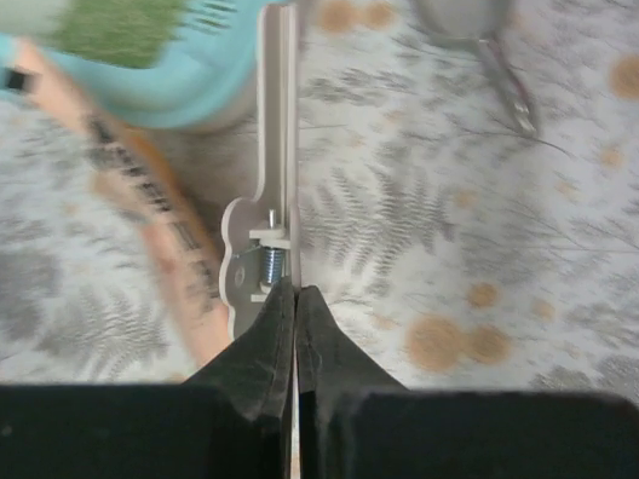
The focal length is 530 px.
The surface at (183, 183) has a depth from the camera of 0.516 m.
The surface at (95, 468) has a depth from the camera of 0.030 m.
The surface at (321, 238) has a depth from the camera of 0.469 m.
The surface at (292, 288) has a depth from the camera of 0.137 m.
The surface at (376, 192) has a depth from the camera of 0.462 m.
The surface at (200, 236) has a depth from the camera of 0.331 m.
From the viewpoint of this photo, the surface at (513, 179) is 0.432 m away.
